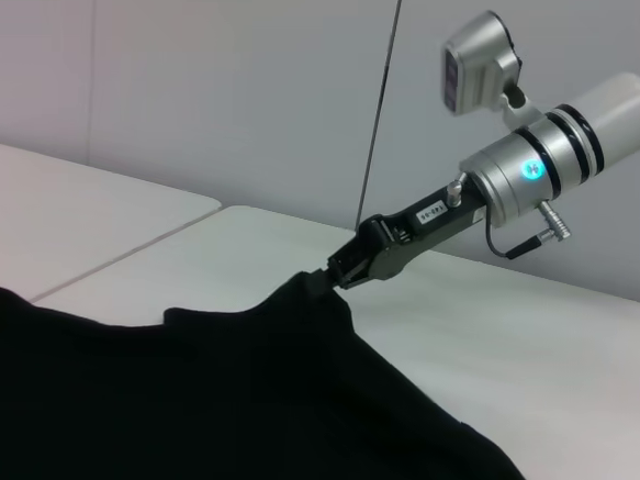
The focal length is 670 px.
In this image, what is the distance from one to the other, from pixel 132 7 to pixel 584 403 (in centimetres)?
66.8

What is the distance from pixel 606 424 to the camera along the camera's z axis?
1.536 feet

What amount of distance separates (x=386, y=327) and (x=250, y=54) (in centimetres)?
40.6

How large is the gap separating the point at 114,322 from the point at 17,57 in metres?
0.54

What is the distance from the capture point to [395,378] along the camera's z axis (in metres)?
0.45

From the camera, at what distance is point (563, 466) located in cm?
41.3

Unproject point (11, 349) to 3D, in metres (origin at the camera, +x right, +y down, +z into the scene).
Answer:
(-0.195, 0.069, 0.424)

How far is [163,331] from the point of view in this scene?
46.4cm

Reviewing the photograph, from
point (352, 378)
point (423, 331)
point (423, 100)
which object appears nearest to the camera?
point (352, 378)

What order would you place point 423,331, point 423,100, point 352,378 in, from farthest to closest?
point 423,100
point 423,331
point 352,378

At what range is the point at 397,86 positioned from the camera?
0.77 metres

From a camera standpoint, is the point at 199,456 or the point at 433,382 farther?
the point at 433,382

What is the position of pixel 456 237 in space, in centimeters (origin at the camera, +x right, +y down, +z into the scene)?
(16.3, -0.3, 80.3)

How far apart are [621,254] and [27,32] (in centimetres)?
77.1

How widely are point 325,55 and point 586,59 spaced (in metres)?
0.28

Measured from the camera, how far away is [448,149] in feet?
2.55

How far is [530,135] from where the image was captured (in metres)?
0.46

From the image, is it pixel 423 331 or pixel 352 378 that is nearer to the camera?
pixel 352 378

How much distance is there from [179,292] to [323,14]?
38.7 cm

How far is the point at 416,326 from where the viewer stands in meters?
0.57

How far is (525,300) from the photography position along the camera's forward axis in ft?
2.22

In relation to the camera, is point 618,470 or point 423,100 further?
point 423,100

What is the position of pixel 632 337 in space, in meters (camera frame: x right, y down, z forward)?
(0.290, 0.091, 0.628)
